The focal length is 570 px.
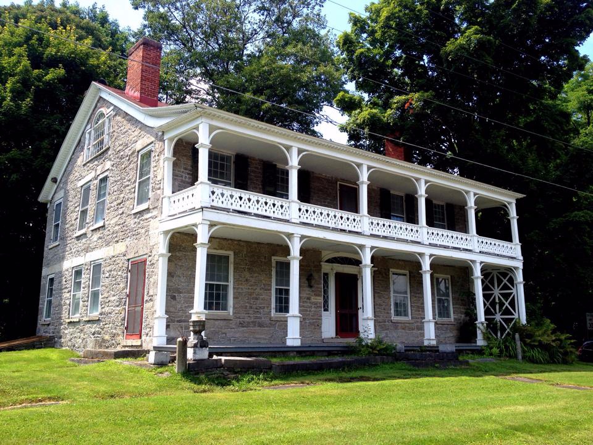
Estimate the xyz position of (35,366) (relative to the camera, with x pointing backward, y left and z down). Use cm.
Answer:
(-1338, 615, 340)

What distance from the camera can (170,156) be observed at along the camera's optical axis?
48.5 ft

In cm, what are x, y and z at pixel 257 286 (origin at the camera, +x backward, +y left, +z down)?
(-1605, 109, 181)

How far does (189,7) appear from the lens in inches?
1323

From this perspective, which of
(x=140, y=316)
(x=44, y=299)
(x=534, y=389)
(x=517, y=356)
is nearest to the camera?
(x=534, y=389)

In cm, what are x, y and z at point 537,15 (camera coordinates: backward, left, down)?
(-2380, -1010, -868)

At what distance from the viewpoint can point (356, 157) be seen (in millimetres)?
16938

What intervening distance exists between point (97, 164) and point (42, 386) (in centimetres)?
1109

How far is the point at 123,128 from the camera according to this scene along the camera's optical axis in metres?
17.8

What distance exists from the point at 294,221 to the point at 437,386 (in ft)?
19.0

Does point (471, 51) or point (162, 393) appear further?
point (471, 51)

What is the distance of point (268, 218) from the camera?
585 inches

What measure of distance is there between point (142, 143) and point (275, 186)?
4.05 metres

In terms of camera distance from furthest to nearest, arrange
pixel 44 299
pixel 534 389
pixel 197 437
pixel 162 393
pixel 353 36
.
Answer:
pixel 353 36, pixel 44 299, pixel 534 389, pixel 162 393, pixel 197 437

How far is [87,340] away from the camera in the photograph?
675 inches

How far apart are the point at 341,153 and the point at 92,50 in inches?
620

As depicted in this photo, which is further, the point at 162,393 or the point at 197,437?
the point at 162,393

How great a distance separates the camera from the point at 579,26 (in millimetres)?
24328

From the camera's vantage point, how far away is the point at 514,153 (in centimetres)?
2486

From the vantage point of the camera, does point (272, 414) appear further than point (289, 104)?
No

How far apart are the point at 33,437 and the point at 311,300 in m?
11.5

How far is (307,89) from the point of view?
1231 inches

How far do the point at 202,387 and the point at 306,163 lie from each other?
907cm
